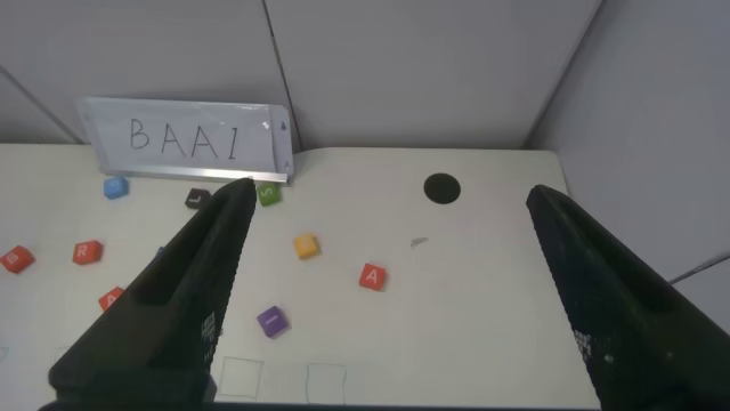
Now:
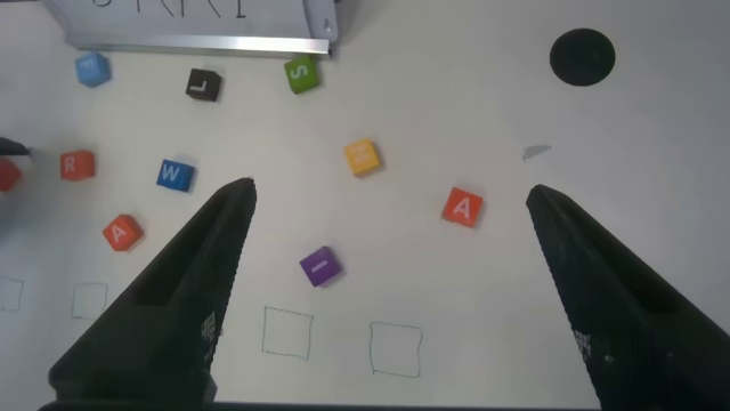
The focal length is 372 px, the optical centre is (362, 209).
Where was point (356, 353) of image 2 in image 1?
[295, 389]
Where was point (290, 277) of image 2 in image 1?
[247, 331]
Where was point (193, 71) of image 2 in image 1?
[192, 190]
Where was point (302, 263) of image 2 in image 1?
[258, 318]
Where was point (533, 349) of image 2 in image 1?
[425, 376]
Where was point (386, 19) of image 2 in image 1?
[324, 164]
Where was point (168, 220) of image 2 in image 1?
hidden
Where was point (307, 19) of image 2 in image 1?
[274, 161]
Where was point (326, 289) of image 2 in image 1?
[275, 340]
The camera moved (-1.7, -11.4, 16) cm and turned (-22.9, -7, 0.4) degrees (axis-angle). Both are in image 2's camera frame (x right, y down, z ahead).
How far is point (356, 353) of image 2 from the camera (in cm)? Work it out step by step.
Match in image 1: (295, 389)
Lens distortion: small
Without the rotation = (295, 389) rotated by (22.9, 7, -0.4) degrees = (347, 227)
Parallax in y = 227 - 353 = -126 px
Pixels from centre = 227 - 209 = 18 px
Depth = (focal length * move down - pixels from centre * move ahead) / parallax = (372 * (-11.4) - 18 * 16) / (-126) = (-4240.8 - 288) / (-126) = -4528.8 / (-126) = 35.9 cm
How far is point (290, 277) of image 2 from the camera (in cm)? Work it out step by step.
Match in image 1: (247, 331)
Lens distortion: small
Without the rotation = (247, 331) rotated by (22.9, 7, -0.4) degrees = (300, 177)
Parallax in y = 177 - 277 = -100 px
Pixels from centre = 177 - 209 = -32 px
Depth = (focal length * move down - pixels from centre * move ahead) / parallax = (372 * (-11.4) - (-32) * 16) / (-100) = (-4240.8 - (-512)) / (-100) = -3728.8 / (-100) = 37.3 cm
